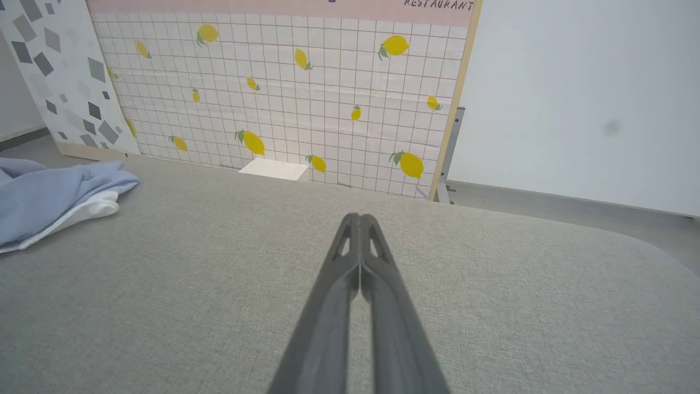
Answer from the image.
Question: What distance separates pixel (106, 219) from the camera?
A) 688 millimetres
B) 342 millimetres
Answer: B

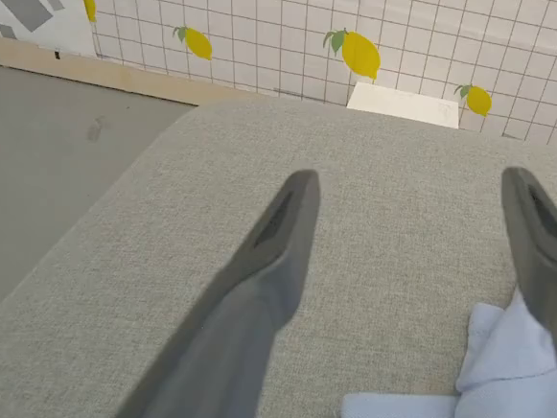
Question: What distance separates pixel (385, 362) from the camera?
A) 248 millimetres
B) 466 millimetres
Answer: A

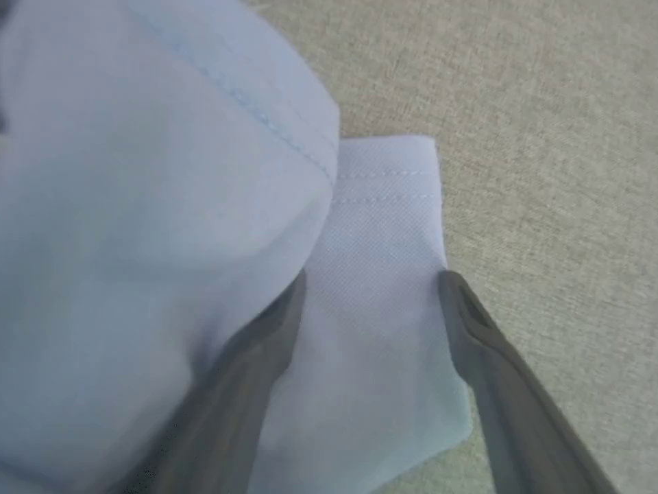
Question: What distance separates pixel (405, 38) from the camera?
A) 75 millimetres
B) 53 millimetres
C) 151 millimetres
D) 106 millimetres
Answer: D

